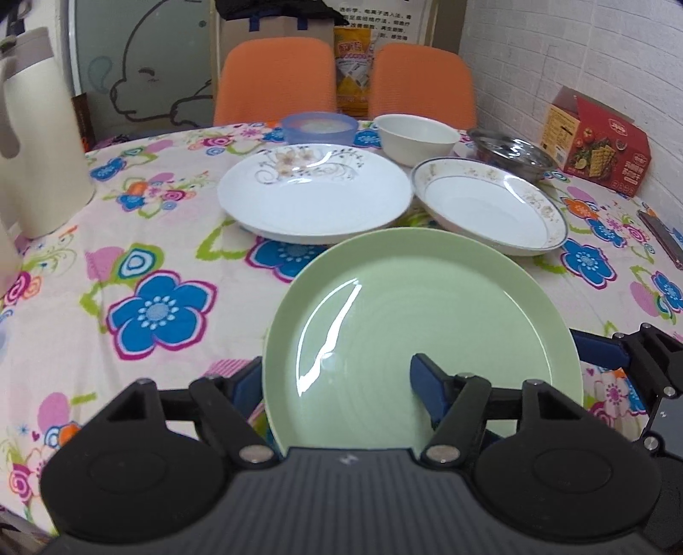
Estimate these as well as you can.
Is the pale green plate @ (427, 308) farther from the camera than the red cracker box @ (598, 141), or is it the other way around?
The red cracker box.

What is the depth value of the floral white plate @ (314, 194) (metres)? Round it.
Maybe 0.31 metres.

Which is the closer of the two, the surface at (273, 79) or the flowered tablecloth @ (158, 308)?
Should be the flowered tablecloth @ (158, 308).

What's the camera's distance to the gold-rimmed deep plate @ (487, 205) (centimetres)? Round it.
Around 34 centimetres.

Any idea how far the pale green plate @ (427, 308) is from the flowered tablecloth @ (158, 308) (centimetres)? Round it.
My estimate is 18 centimetres.

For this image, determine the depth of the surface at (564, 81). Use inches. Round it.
It's about 24 inches away.

